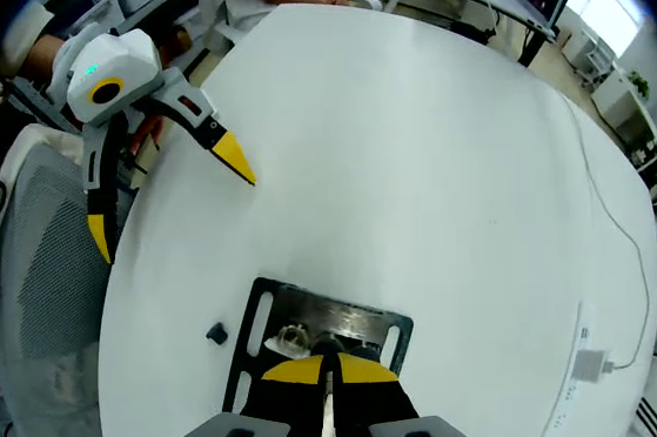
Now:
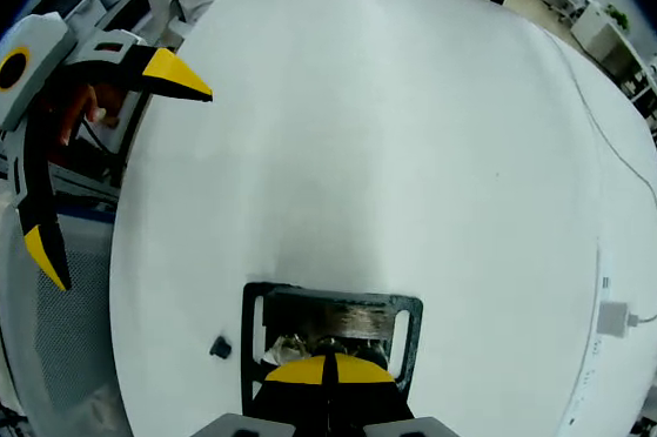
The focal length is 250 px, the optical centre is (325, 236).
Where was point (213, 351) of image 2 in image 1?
[209, 335]
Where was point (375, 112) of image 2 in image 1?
[396, 148]
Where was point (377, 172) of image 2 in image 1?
[390, 200]
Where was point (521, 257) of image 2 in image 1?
[507, 295]
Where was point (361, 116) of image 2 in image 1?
[383, 150]
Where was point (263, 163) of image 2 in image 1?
[291, 175]
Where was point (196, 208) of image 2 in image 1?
[221, 201]
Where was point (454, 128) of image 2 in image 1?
[462, 173]
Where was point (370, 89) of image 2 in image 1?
[395, 128]
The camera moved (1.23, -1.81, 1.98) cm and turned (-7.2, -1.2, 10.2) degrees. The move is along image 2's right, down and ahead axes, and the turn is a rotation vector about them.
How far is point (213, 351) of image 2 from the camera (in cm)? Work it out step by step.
In image 1: (209, 335)
Lens distortion: too large to triangulate
Depth by eye ≈ 17.0 cm
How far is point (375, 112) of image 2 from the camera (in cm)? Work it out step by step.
In image 1: (396, 148)
Lens distortion: too large to triangulate
Depth by eye ≈ 19.7 cm
